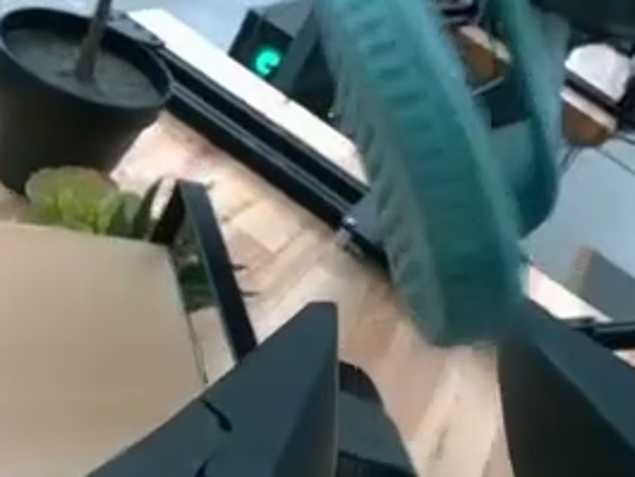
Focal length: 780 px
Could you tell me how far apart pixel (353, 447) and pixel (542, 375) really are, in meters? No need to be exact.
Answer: 0.34 meters
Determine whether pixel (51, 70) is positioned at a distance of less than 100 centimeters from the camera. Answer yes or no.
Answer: yes
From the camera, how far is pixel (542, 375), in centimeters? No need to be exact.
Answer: 8 centimeters
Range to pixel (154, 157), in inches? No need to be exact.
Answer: 26 inches
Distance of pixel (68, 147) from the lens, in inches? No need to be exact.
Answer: 20 inches
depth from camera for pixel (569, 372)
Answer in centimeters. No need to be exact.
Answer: 8 centimeters
